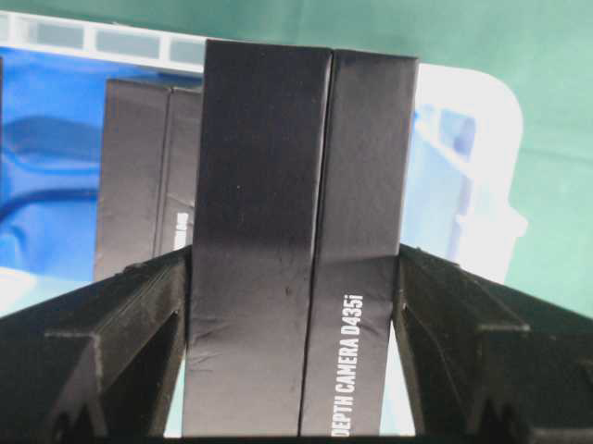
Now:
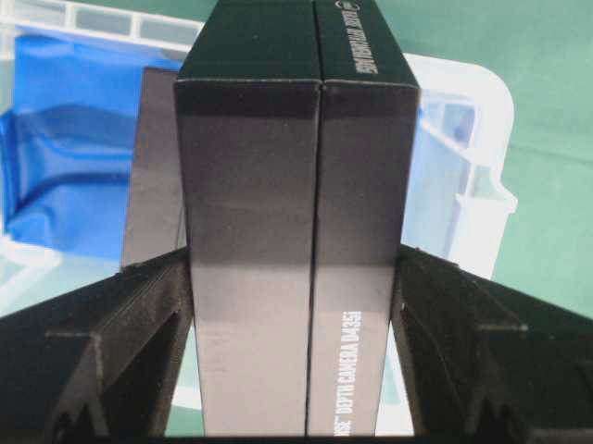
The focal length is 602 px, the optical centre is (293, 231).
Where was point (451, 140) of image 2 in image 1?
[451, 150]
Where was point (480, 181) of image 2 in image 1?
[482, 204]
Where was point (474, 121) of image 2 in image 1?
[475, 135]
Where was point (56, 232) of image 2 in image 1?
[27, 255]
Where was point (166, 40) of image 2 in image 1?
[123, 52]
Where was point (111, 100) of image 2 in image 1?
[79, 111]
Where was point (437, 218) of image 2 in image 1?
[436, 236]
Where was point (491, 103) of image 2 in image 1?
[495, 114]
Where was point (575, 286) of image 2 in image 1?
[583, 296]
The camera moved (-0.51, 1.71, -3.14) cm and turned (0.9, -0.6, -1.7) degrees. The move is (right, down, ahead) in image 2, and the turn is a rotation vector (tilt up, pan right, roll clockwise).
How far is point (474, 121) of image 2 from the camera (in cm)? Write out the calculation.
Same point in image 1: (475, 135)
Lens distortion: small
With the camera's turn undone = (475, 135) rotated by (-0.9, 0.6, 1.7) degrees = (484, 150)
Shift in y = 150 - 121 = 29 px
Pixels from centre = 150 - 231 = -81 px
Depth = (focal length * move down - pixels from centre * move ahead) / shift = (602 * 1.71 - (-81) * (-3.14)) / 29 = (1029.42 - 254.34) / 29 = 775.08 / 29 = 26.7 cm
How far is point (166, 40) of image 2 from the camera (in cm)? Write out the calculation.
Same point in image 1: (123, 52)
Lens distortion: small
With the camera's turn undone = (123, 52) rotated by (-0.9, 0.6, 1.7) degrees = (136, 58)
Shift in x = 136 - 166 = -30 px
Pixels from centre = 136 - 293 = -157 px
Depth = (focal length * move right - pixels from centre * move ahead) / shift = (602 * (-0.51) - (-157) * (-3.14)) / (-30) = (-307.02 - 492.98) / (-30) = -800 / (-30) = 26.7 cm
